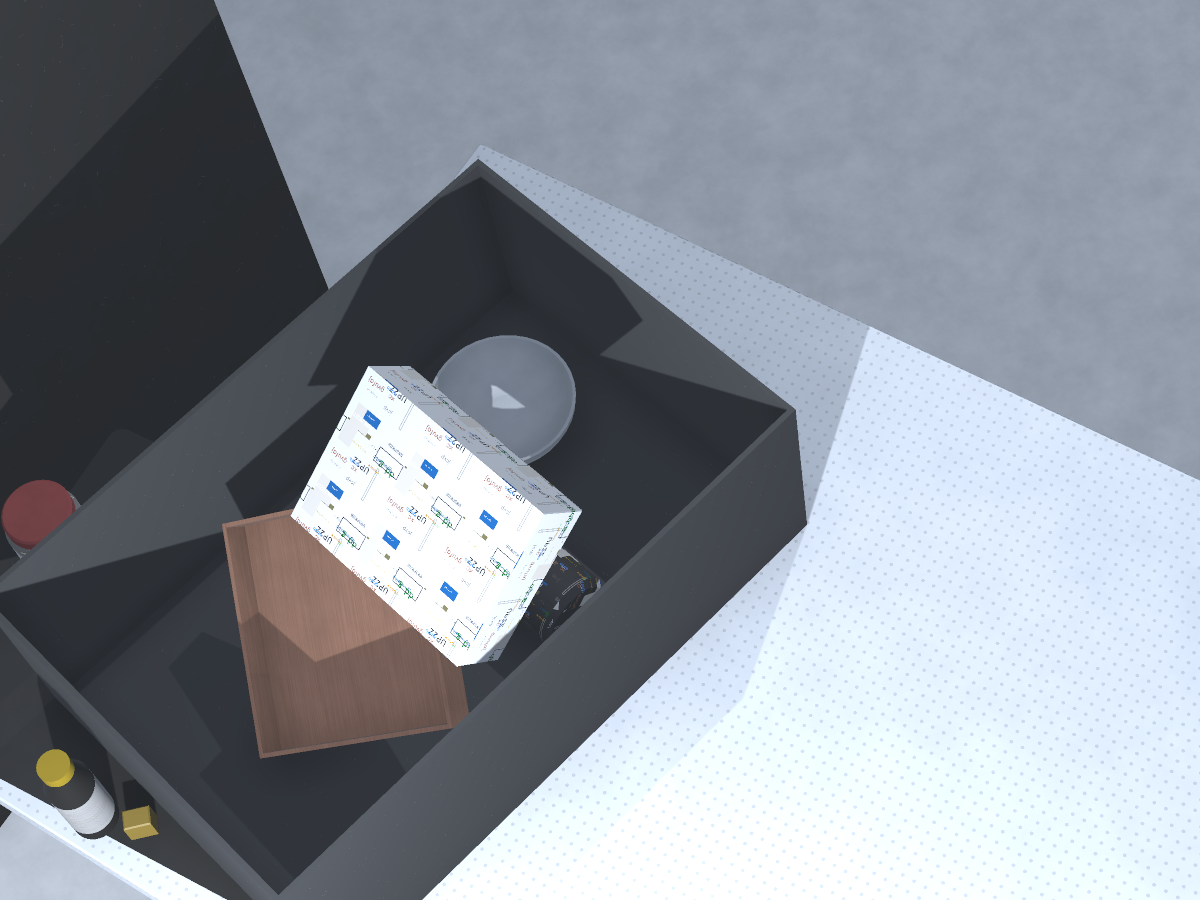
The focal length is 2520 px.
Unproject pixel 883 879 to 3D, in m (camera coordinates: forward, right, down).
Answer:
(2.178, 0.245, 0.371)

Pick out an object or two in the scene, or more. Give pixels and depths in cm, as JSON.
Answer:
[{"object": "tray", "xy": [328, 647], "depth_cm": 226.6}, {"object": "block", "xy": [140, 822], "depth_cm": 225.3}]

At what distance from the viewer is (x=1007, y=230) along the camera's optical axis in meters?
3.341

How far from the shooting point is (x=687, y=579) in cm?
221.3

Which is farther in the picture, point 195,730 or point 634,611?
point 195,730

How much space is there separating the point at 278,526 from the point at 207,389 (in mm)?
813

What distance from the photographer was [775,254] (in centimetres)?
336.6

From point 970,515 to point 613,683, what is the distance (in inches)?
14.78

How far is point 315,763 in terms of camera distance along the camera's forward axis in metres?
2.288

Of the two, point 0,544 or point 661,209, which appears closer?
point 0,544

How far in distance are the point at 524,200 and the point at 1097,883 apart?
2.585ft

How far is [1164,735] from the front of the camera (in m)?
2.210

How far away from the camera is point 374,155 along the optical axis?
3521 mm

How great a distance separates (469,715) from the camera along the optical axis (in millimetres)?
2056

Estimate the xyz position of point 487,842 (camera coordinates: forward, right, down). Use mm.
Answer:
(2236, -100, 349)

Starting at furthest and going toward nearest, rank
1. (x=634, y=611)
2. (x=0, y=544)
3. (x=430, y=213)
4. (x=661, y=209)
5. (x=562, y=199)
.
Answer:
(x=661, y=209) → (x=0, y=544) → (x=562, y=199) → (x=430, y=213) → (x=634, y=611)

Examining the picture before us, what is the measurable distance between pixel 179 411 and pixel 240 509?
679 mm

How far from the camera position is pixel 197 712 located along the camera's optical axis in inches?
91.59
